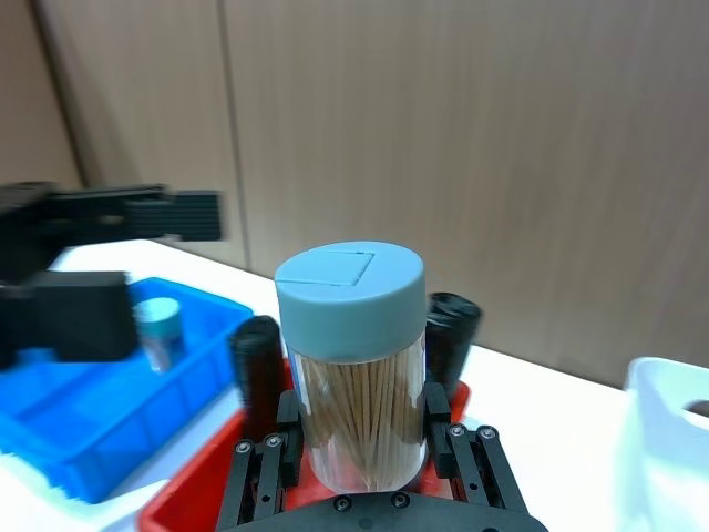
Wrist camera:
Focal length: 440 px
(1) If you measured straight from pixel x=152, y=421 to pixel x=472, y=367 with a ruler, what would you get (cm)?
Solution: 36.4cm.
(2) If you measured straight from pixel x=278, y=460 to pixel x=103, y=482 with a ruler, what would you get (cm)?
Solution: 32.9cm.
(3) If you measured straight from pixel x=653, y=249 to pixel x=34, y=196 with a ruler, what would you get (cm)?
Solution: 49.8cm.
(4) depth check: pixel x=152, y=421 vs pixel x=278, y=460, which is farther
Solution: Pixel x=152, y=421.
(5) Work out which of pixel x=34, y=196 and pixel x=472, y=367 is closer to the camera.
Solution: Pixel x=34, y=196.
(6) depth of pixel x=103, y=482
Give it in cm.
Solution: 36.9cm.
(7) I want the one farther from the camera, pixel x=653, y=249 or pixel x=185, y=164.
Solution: Pixel x=185, y=164.
